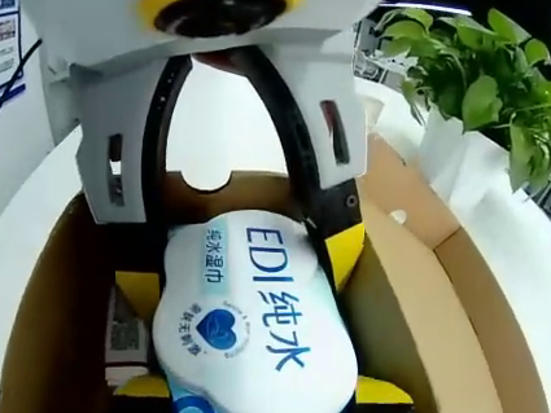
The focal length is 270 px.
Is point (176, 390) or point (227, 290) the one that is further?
point (227, 290)

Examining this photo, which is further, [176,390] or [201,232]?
[201,232]

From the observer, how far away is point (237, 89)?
66.1cm

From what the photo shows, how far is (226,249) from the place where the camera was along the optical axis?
0.379 feet

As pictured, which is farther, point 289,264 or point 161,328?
point 289,264

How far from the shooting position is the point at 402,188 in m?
0.186

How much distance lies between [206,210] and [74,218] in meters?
0.078

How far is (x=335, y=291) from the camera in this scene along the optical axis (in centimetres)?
13.5

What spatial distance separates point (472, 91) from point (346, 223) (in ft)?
0.806

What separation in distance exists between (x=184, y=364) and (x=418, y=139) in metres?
0.698

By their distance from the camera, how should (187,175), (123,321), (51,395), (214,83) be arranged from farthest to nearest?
(214,83), (187,175), (123,321), (51,395)

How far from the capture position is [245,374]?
0.238 ft

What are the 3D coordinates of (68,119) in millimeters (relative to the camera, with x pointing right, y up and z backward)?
(-1769, 848, -1800)

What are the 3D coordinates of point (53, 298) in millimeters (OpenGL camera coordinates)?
(-101, -38, -89)

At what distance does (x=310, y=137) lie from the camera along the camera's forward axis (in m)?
0.096

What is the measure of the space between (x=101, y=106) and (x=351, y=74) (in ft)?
0.283

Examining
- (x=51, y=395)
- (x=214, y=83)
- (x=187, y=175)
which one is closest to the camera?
(x=51, y=395)

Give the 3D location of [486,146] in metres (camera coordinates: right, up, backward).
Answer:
(0.293, 0.096, -0.292)

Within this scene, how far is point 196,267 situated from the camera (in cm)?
10.6

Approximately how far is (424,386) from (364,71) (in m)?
6.110

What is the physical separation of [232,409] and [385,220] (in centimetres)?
14.5

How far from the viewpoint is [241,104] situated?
0.559 metres

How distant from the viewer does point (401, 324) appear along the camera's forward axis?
0.093 m
